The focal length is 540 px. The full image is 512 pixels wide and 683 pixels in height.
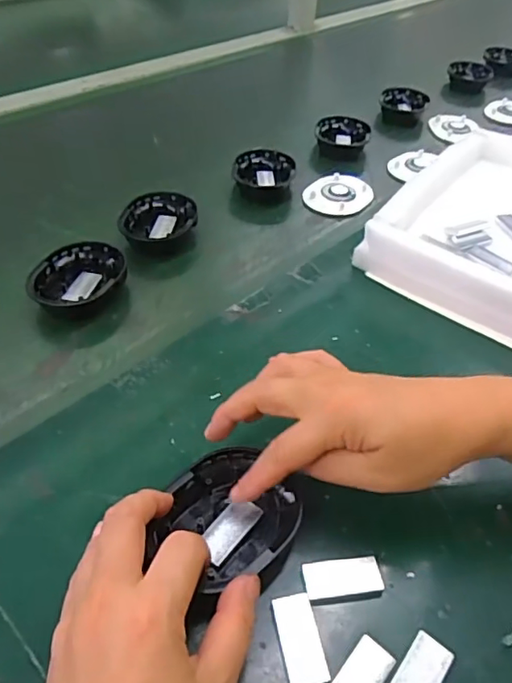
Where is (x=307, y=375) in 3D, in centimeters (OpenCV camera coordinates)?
(3.0, 2.0, 32.3)

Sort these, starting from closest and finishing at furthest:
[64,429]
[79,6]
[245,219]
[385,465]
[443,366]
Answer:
1. [385,465]
2. [64,429]
3. [443,366]
4. [245,219]
5. [79,6]

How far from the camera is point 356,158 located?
684mm

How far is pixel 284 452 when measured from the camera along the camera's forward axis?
0.293 metres

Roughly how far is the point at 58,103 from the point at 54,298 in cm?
43.9

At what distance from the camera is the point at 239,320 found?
0.453 metres

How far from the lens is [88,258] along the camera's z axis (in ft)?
1.652

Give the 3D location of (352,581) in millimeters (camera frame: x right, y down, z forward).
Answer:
(53, 132, 300)

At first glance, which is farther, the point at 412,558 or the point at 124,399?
the point at 124,399

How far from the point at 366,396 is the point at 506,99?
764 mm

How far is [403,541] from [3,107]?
0.733 meters

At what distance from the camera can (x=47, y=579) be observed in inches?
11.83

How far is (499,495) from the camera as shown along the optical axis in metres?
0.347

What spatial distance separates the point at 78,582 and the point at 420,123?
0.747 meters

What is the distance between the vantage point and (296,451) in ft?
0.956

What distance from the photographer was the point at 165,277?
509 millimetres

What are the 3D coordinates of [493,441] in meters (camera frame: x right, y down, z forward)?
(0.122, 0.052, 0.280)

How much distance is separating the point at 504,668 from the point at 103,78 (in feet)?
2.783

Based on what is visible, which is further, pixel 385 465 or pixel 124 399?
pixel 124 399

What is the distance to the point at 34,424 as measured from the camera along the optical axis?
1.200 ft

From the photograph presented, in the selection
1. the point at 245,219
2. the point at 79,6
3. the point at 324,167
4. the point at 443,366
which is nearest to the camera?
the point at 443,366

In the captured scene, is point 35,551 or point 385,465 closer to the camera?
point 385,465

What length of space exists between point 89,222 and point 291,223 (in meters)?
0.212
